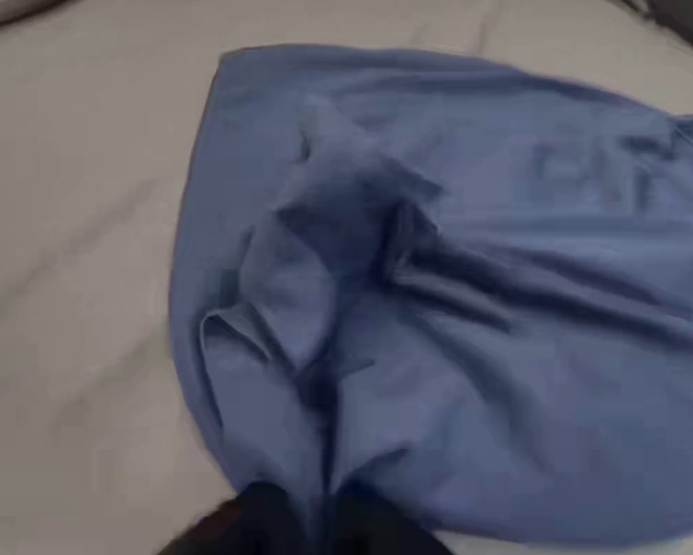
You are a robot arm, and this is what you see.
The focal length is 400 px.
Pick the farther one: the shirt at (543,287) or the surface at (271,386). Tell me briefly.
I'd go with the shirt at (543,287).
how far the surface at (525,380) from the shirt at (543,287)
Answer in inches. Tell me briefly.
approx 1.6 inches
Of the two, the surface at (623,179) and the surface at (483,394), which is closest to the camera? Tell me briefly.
The surface at (483,394) is closer.
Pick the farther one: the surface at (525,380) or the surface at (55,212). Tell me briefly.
The surface at (55,212) is farther.
